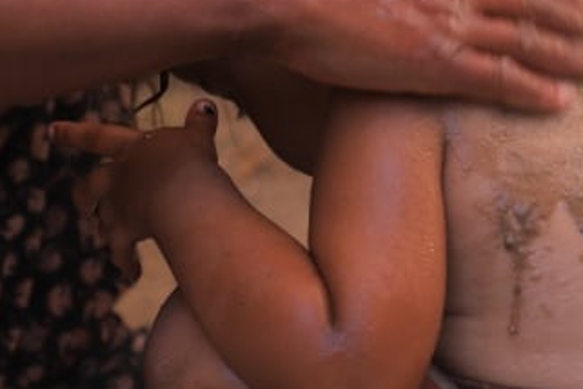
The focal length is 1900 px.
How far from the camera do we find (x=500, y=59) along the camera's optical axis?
5.14 feet

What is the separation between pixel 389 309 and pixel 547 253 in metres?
0.16

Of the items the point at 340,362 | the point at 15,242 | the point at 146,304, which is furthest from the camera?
the point at 146,304

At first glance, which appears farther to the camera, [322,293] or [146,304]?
[146,304]

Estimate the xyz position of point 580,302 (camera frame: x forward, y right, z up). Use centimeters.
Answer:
(161, 25, -9)

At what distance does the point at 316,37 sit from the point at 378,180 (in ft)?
0.43

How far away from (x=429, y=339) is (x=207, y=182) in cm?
25

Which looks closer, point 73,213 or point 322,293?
point 322,293

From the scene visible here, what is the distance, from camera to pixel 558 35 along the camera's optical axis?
5.26 ft

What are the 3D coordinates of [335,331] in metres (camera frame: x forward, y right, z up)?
(1.54, 0.04, -0.11)

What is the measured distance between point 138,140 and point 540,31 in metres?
0.40

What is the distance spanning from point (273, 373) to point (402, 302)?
5.1 inches

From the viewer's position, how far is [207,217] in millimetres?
1654

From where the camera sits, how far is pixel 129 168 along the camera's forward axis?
1.75 meters

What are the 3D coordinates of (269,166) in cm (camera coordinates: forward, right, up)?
(334, -4, 5)

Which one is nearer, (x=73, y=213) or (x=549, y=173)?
(x=549, y=173)

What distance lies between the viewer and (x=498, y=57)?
5.14ft

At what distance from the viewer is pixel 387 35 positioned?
1526mm

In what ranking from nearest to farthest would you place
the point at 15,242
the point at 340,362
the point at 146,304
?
the point at 340,362, the point at 15,242, the point at 146,304

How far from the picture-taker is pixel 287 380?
1.58 m

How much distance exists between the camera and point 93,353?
93.2 inches

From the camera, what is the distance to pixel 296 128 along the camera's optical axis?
5.82 feet

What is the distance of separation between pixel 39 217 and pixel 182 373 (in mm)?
621
